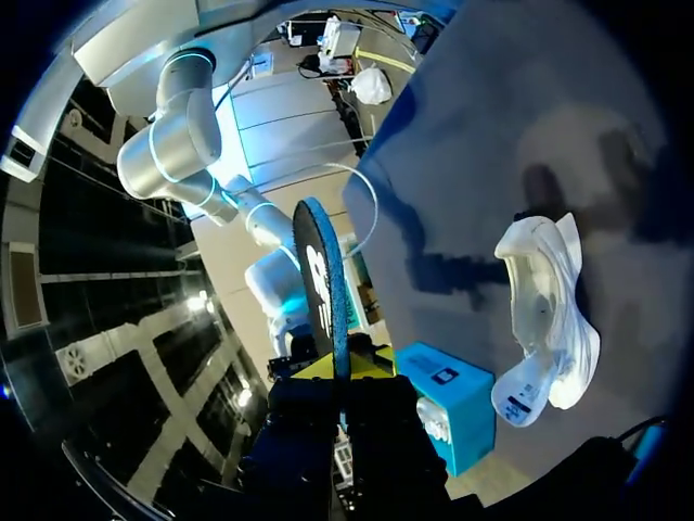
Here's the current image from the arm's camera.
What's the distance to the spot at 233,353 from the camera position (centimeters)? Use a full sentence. The spot at 233,353 sits 623.2 cm from the camera.
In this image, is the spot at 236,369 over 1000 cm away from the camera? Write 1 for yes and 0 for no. 0
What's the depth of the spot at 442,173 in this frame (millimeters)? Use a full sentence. From where the picture was taken, the spot at 442,173 is about 384 mm away.
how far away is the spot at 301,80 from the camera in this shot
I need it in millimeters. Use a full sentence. Seen from the camera, the spot at 301,80 lies at a depth of 1968 mm.
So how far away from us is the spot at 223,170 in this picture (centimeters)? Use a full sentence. The spot at 223,170 sits 156.1 cm from the camera.
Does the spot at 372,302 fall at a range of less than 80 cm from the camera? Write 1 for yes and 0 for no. 0
